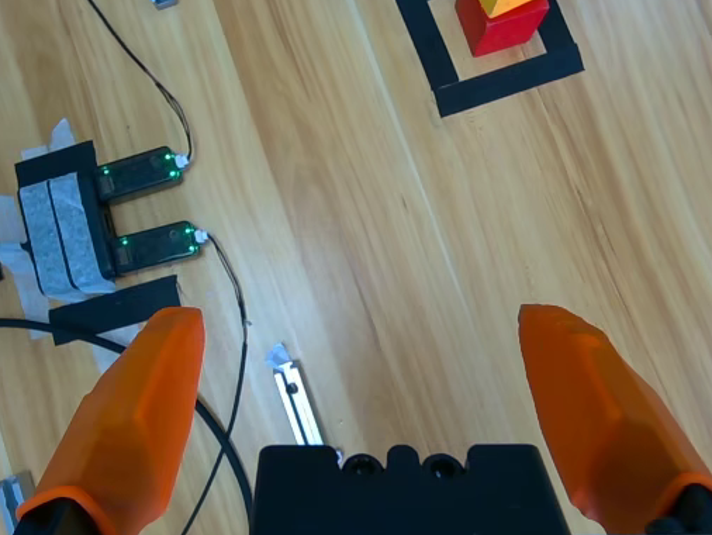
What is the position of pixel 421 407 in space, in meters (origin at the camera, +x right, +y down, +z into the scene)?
(0.042, 0.090, 0.352)

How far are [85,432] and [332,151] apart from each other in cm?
29.9

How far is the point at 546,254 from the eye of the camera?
0.363m

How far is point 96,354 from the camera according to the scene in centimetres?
35.4

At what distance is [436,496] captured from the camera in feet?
0.243

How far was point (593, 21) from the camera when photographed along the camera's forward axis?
0.383 metres

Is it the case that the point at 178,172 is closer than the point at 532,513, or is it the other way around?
the point at 532,513

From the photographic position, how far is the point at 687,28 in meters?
0.382

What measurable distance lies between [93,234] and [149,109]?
96 mm

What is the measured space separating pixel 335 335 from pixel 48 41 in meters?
0.285

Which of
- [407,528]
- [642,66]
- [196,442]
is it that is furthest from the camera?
[642,66]

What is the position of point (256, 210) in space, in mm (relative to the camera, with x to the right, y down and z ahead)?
(-66, -38, 367)

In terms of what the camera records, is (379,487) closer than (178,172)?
Yes

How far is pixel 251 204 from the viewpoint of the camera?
0.368 meters

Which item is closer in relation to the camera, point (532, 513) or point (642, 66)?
point (532, 513)

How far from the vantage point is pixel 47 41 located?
381 millimetres

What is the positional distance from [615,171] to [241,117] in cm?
25.1

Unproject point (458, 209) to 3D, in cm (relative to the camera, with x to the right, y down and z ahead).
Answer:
(6.7, -3.8, 36.7)

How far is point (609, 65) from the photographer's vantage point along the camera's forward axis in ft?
1.243

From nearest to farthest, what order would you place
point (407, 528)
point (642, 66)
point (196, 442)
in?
1. point (407, 528)
2. point (196, 442)
3. point (642, 66)

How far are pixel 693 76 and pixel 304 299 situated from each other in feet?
0.979

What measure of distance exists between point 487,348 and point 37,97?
0.349m

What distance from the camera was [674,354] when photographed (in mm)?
355
